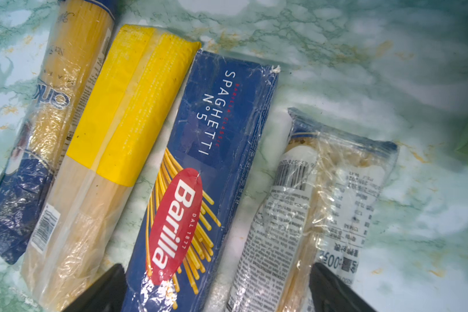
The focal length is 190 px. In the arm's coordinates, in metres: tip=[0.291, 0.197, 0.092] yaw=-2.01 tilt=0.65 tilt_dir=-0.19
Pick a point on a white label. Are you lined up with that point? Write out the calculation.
White label: pixel (279, 220)
Spot straight below the gripper: (224, 247)
Gap right in the image ≈ 0.041 m
Gap up in the image ≈ 0.021 m
Image right, in the arm's axes = (cos(yaw), sin(yaw)) = (cos(-2.01), sin(-2.01)) = (-0.425, -0.905)
Image up, in the arm's axes = (-sin(yaw), cos(yaw)) = (0.905, -0.425)
Move = gap right · image right + gap up · image up = 0.041 · (-0.425, -0.905) + 0.021 · (0.905, -0.425) = (0.002, -0.046) m
New position = tip + move = (0.291, 0.197) + (0.002, -0.046) = (0.293, 0.151) m
Distance to move = √(0.002² + (-0.046)²) = 0.046 m
Lined up (within 0.02 m)? 0.046 ≥ 0.02, so no
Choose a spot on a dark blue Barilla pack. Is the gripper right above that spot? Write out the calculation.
Dark blue Barilla pack: pixel (223, 111)
Spot straight below the gripper: (224, 247)
Gap right in the image ≈ 0.002 m
Gap up in the image ≈ 0.100 m
Image right, in the arm's axes = (cos(yaw), sin(yaw)) = (cos(-2.01), sin(-2.01)) = (-0.425, -0.905)
Image up, in the arm's axes = (-sin(yaw), cos(yaw)) = (0.905, -0.425)
Move = gap right · image right + gap up · image up = 0.002 · (-0.425, -0.905) + 0.100 · (0.905, -0.425) = (0.090, -0.044) m
New position = tip + move = (0.291, 0.197) + (0.090, -0.044) = (0.381, 0.153) m
Distance to move = √(0.090² + (-0.044)²) = 0.100 m
Lined up (within 0.02 m)? 0.100 ≥ 0.02, so no
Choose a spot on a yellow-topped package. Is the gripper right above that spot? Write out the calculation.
Yellow-topped package: pixel (150, 57)
Spot straight below the gripper: (224, 247)
Gap right in the image ≈ -0.069 m
Gap up in the image ≈ 0.160 m
Image right, in the arm's axes = (cos(yaw), sin(yaw)) = (cos(-2.01), sin(-2.01)) = (-0.425, -0.905)
Image up, in the arm's axes = (-sin(yaw), cos(yaw)) = (0.905, -0.425)
Move = gap right · image right + gap up · image up = -0.069 · (-0.425, -0.905) + 0.160 · (0.905, -0.425) = (0.174, -0.006) m
New position = tip + move = (0.291, 0.197) + (0.174, -0.006) = (0.465, 0.191) m
Distance to move = √(0.174² + (-0.006)²) = 0.174 m
Lined up (within 0.02 m)? 0.174 ≥ 0.02, so no
